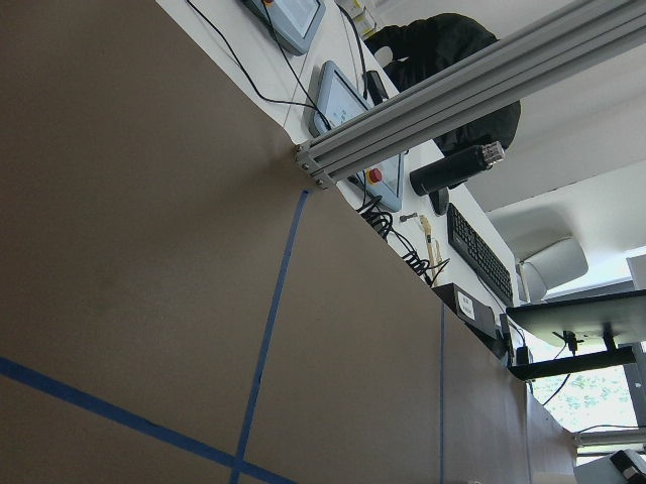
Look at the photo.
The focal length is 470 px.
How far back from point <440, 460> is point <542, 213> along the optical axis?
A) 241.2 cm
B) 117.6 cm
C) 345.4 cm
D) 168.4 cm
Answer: D
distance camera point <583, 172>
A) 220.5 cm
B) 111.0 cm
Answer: A
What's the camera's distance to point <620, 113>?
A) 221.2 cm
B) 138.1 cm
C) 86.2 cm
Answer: A
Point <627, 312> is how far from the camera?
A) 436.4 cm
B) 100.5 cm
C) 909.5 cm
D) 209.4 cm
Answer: B
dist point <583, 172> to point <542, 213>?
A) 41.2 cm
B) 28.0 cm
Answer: B
